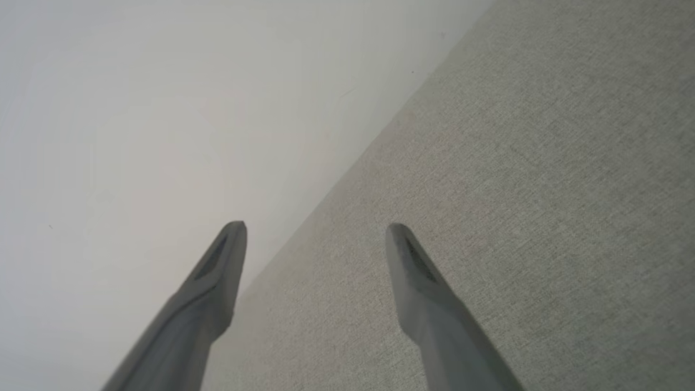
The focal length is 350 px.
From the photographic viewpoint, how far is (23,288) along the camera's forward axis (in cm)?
64.0

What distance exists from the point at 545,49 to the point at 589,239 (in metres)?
0.142

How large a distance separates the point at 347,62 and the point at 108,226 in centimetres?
50.4

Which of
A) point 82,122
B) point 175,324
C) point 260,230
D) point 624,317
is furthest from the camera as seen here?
point 260,230

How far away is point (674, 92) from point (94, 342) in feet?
3.193

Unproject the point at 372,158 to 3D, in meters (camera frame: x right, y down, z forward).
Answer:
(0.025, -0.039, 0.379)

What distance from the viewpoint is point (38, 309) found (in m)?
0.671

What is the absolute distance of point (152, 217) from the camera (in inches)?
23.52

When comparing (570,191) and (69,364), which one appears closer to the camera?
(570,191)

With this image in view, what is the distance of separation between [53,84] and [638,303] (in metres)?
0.666

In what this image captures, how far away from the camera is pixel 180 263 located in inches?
25.68

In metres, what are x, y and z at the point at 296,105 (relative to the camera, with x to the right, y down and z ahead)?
(-0.079, -0.138, 0.531)

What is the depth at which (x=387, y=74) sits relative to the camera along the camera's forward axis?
524 millimetres

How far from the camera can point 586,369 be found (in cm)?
15.3

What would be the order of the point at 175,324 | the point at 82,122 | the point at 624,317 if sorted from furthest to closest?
the point at 82,122 → the point at 624,317 → the point at 175,324

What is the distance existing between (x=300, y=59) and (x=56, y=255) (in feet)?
1.907

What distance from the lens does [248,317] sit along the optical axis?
0.486 metres

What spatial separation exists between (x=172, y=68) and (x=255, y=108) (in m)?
0.131

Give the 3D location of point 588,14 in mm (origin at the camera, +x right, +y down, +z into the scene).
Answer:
(152, -114, 228)

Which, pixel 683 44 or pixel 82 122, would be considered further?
pixel 82 122

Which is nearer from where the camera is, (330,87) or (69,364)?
(330,87)

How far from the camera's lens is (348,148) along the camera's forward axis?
580mm

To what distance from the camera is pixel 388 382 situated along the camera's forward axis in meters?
0.225
